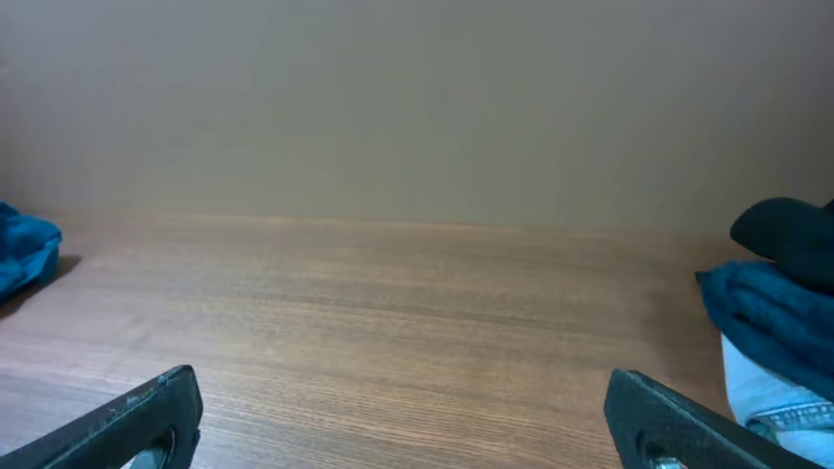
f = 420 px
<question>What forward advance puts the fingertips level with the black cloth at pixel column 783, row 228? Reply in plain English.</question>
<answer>The black cloth at pixel column 783, row 228 is 9.2 inches ahead.</answer>
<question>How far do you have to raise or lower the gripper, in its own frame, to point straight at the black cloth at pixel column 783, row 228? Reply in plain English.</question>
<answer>It's 2.5 inches down.</answer>
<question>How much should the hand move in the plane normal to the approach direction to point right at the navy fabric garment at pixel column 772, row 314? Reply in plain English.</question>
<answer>It's 9.7 inches right and 3.9 inches down.</answer>
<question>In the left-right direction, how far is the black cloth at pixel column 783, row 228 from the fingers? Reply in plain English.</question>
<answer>Best guess: 11.5 inches right.</answer>
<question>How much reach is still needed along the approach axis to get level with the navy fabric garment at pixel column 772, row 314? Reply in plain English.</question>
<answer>Around 6.7 inches to go.</answer>
